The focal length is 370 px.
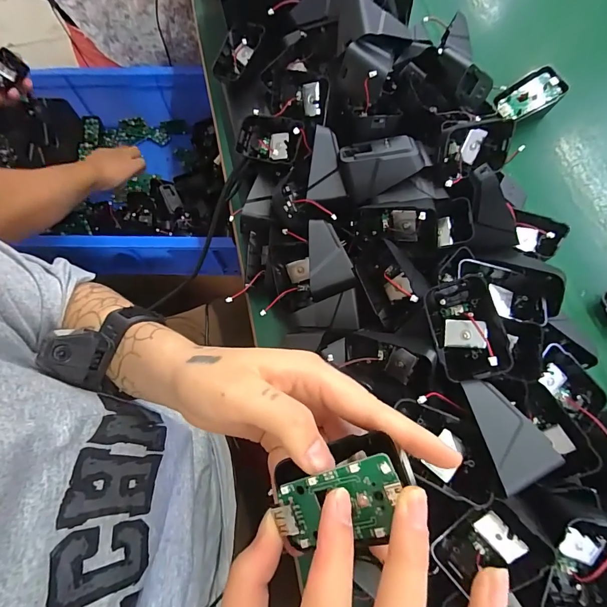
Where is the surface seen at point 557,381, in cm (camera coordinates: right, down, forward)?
(22.1, 6.8, 32.3)

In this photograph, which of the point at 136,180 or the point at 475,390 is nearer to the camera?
the point at 475,390

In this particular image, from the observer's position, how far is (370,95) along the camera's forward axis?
0.334 meters

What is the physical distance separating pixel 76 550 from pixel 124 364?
0.368 ft

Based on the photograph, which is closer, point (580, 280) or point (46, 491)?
point (46, 491)

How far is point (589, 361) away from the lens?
30.9 cm

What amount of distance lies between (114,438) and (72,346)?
2.82 inches

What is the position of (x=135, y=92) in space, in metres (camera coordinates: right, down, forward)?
(-0.349, -0.439, 0.773)

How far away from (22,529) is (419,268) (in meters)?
0.306

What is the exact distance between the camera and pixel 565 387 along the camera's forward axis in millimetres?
321

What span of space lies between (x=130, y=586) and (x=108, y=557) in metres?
0.025

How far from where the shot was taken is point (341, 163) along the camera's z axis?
31.7 cm

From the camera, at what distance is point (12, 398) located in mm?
202

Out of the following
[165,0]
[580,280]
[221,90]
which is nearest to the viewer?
[580,280]

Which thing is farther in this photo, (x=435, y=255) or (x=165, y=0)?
(x=165, y=0)

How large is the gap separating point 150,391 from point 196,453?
141mm

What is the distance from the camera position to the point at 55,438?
220mm

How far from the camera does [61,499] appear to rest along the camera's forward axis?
0.720 feet

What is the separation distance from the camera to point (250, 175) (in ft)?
1.314

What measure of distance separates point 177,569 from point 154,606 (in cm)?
2.8

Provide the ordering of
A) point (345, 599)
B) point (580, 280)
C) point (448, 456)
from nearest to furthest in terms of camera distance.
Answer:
1. point (345, 599)
2. point (448, 456)
3. point (580, 280)

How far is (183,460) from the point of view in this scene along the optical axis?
33.8 cm

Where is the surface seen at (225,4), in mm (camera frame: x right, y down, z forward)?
(-86, -328, 407)
